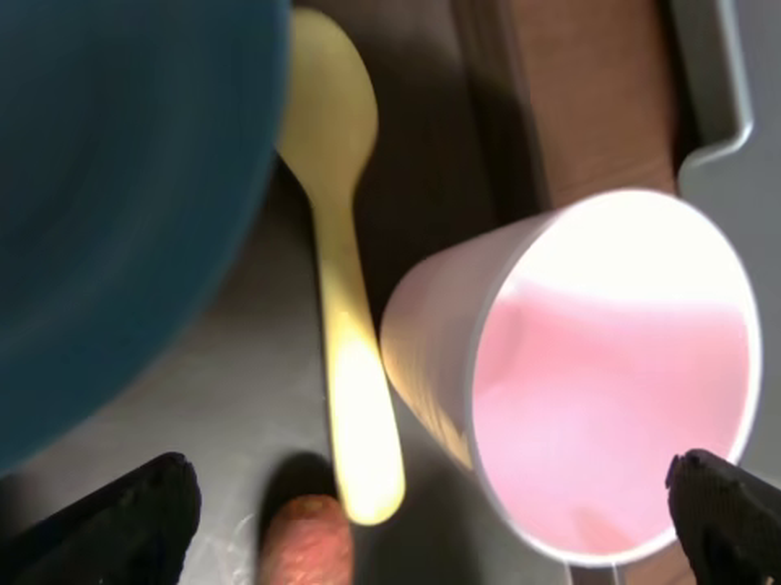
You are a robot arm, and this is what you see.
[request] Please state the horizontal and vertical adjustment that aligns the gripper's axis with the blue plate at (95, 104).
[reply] Translate 3.4 inches to the left and 2.2 inches up.
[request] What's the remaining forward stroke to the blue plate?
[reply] 2.9 inches from the fingertips.
